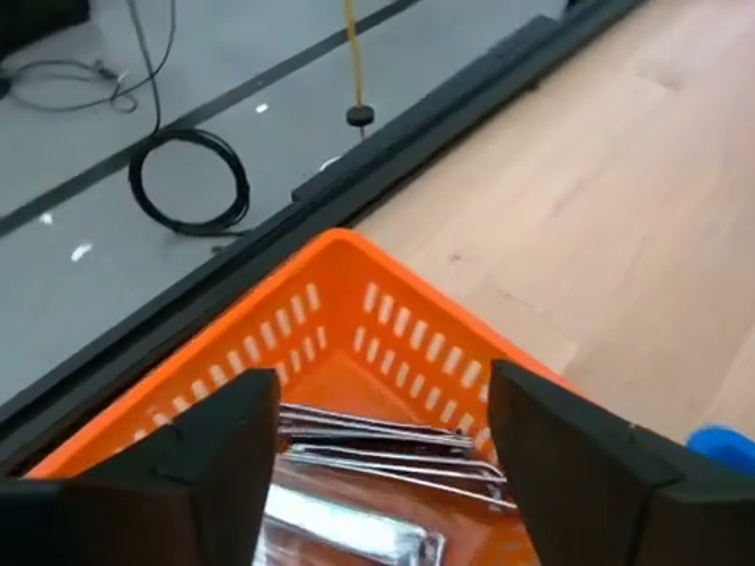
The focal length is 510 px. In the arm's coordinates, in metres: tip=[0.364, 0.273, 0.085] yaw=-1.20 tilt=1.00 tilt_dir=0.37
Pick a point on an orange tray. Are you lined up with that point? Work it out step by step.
Orange tray: pixel (378, 351)
Spot straight below the gripper: (364, 491)
Gap right in the picture ≈ 0.005 m
Gap up in the picture ≈ 0.046 m
Picture right, in the arm's axes = (cos(yaw), sin(yaw)) = (cos(-1.20), sin(-1.20)) = (0.362, -0.932)
Picture up, in the arm's axes = (-sin(yaw), cos(yaw)) = (0.932, 0.362)
Move = gap right · picture right + gap up · picture up = 0.005 · (0.362, -0.932) + 0.046 · (0.932, 0.362) = (0.045, 0.012) m
Goal = tip + move = (0.364, 0.273) + (0.045, 0.012) = (0.409, 0.285) m
Distance to move = √(0.045² + 0.012²) = 0.047 m
Lined up (within 0.02 m)? 0.047 ≥ 0.02, so no
